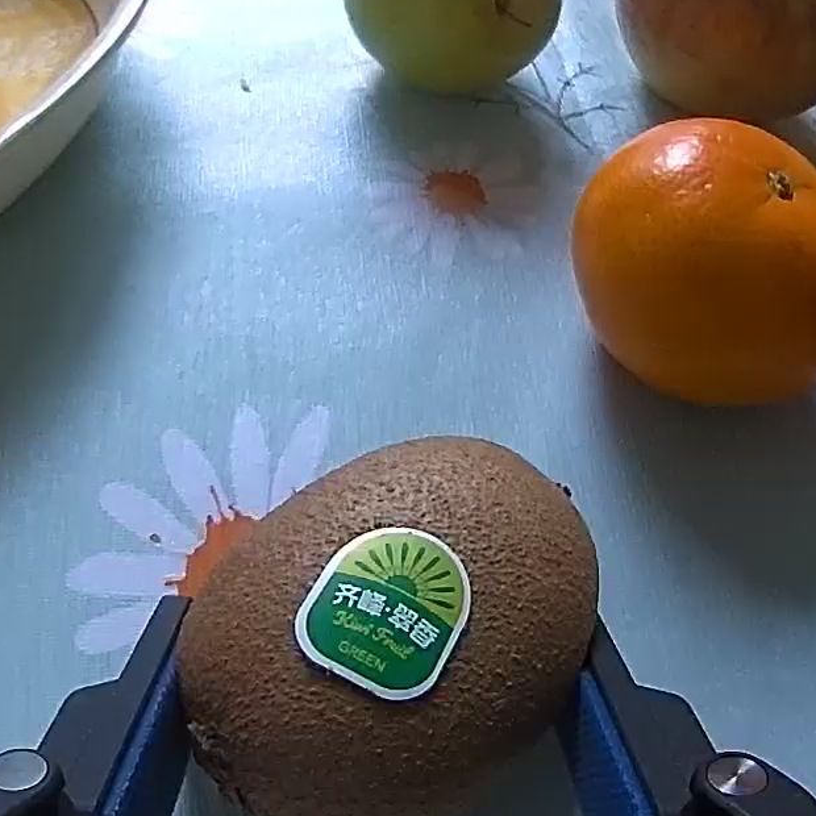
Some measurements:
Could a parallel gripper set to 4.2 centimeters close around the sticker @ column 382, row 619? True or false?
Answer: True
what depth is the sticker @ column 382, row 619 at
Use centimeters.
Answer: That's 9.1 centimeters.
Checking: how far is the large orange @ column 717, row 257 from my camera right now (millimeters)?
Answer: It's about 124 millimeters away.
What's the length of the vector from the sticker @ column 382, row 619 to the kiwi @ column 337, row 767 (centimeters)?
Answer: It's about 1.8 centimeters.
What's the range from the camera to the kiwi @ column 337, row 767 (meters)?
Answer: About 0.087 meters from the camera.
